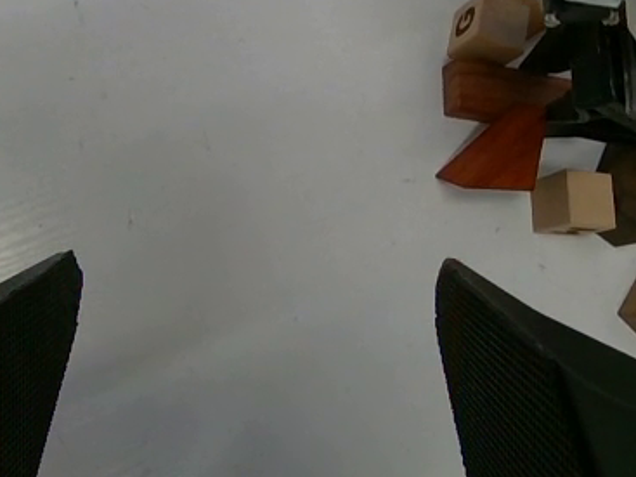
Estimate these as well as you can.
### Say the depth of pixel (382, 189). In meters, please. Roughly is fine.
0.35 m.

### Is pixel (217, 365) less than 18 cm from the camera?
No.

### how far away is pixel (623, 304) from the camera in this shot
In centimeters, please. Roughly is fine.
39 cm.

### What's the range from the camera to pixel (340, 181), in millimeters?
338 mm.

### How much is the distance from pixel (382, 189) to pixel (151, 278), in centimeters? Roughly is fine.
12 cm.

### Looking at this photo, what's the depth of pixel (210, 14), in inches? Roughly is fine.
13 in.

